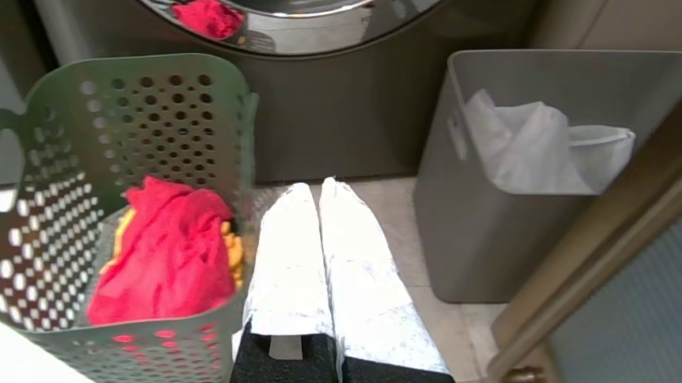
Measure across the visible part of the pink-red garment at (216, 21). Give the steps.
True size ~ 7.4 cm
Opposite edges: (183, 4), (235, 32)
Size in pixels = sqrt((235 - 183)**2 + (32 - 4)**2) = 59 px
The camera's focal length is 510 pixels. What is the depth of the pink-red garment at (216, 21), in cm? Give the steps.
Depth = focal length * true size / size in pixels = 510 * 7.4 / 59 = 64.0 cm
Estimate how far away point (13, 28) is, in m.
0.705
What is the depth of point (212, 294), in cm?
64.5
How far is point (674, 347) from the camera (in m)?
0.451
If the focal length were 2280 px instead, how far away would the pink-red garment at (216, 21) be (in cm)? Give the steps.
Depth = focal length * true size / size in pixels = 2280 * 7.4 / 59 = 286.0 cm
